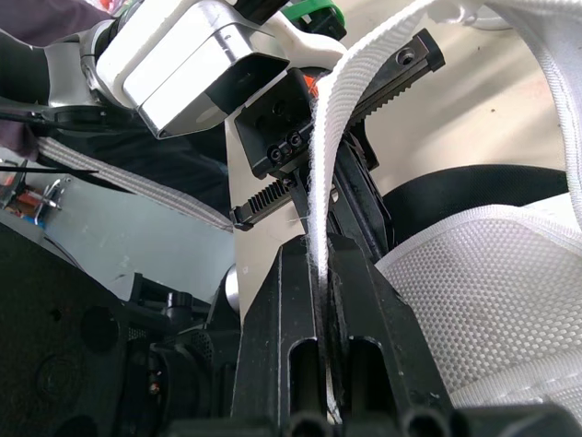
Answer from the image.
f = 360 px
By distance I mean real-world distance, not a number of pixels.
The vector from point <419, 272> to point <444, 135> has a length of 0.099 metres.
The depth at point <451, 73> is 0.200 metres.
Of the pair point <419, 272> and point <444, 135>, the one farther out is point <444, 135>.
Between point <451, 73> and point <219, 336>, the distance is 0.283 metres.
